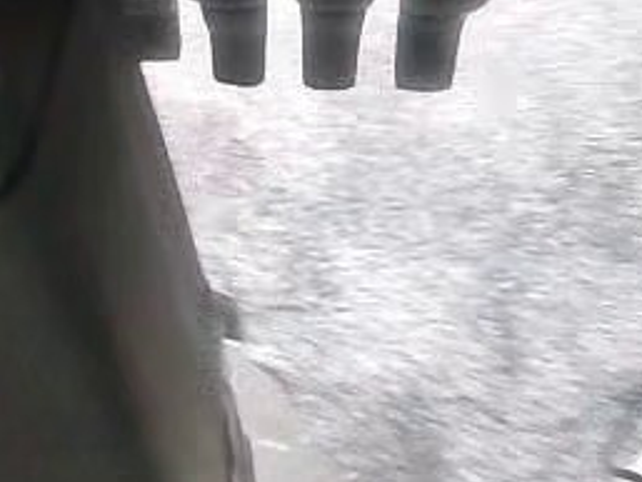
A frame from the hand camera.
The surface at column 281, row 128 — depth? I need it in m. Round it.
0.49 m
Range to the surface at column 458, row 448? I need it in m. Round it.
0.52 m
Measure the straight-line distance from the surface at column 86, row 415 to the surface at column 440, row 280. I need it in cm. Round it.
46 cm
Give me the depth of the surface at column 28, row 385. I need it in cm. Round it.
6 cm
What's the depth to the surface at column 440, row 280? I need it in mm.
518 mm
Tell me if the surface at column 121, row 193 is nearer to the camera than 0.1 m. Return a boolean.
true
